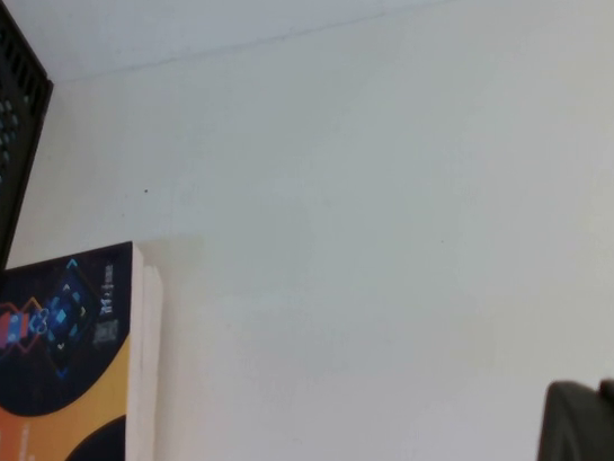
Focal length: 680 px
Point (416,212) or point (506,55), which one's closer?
The closer one is point (416,212).
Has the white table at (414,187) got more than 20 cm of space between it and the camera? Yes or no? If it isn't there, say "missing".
Yes.
